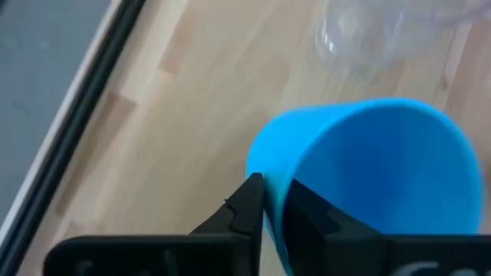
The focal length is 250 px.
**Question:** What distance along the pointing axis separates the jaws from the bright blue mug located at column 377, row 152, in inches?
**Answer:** 0.9 in

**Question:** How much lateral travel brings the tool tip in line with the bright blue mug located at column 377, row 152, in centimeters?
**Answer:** right: 5.7 cm

